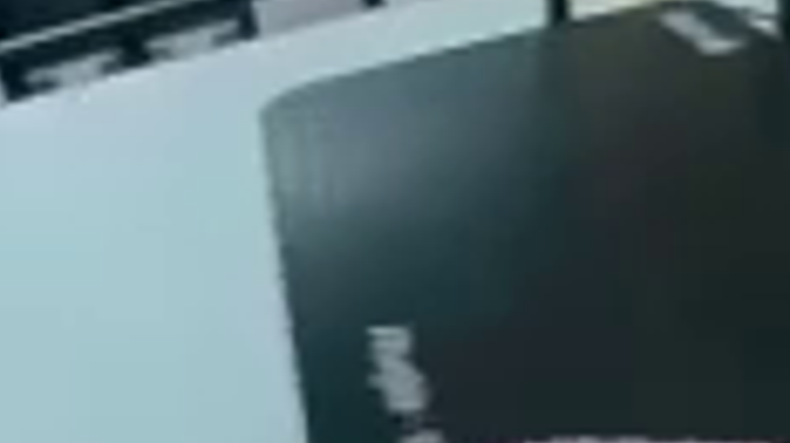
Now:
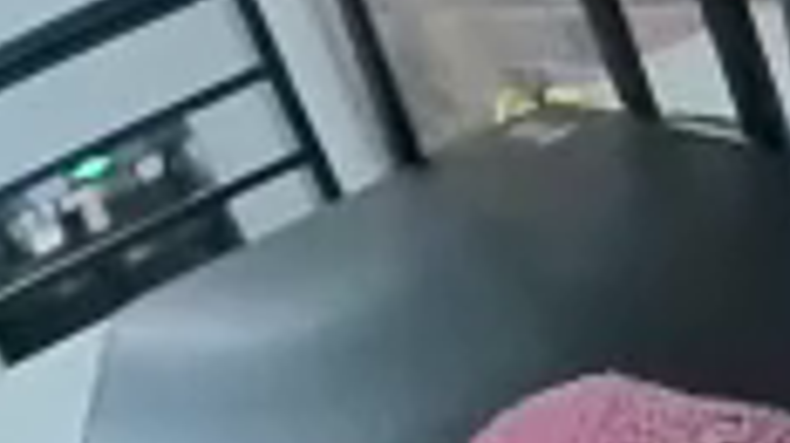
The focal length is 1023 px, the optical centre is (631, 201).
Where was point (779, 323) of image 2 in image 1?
out of view
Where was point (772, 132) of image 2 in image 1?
out of view
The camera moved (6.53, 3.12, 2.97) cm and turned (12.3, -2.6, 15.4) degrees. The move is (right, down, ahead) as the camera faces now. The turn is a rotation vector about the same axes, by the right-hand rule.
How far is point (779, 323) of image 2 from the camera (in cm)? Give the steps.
Match in image 1: out of view, so can't triangulate
Estimated depth ≈ 16.6 cm
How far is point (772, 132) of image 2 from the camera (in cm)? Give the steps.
Match in image 1: out of view, so can't triangulate
Estimated depth ≈ 27.1 cm
